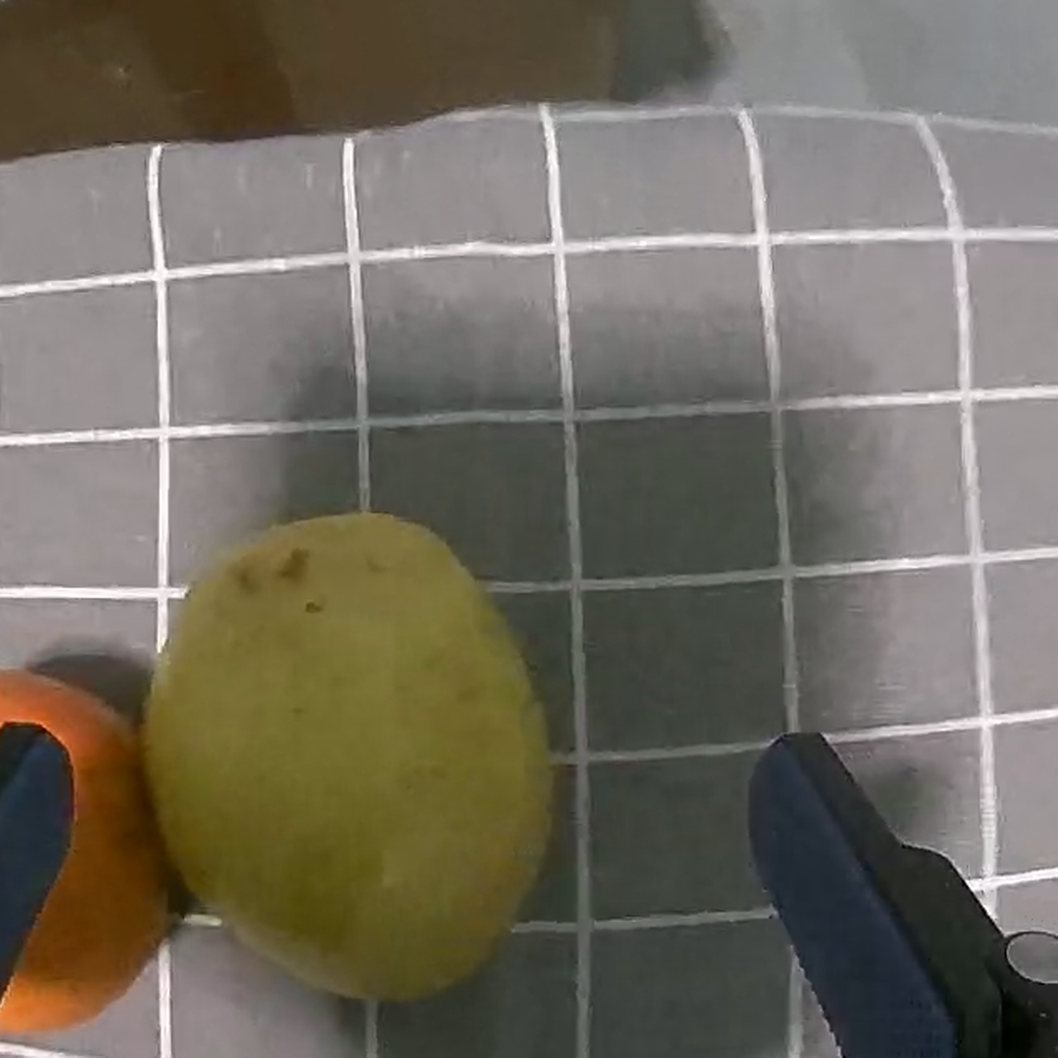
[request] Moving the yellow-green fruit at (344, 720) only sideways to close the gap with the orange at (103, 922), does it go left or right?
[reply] left
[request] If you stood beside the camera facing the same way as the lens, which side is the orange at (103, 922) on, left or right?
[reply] left
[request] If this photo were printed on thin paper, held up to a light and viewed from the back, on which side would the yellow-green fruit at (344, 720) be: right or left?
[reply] right
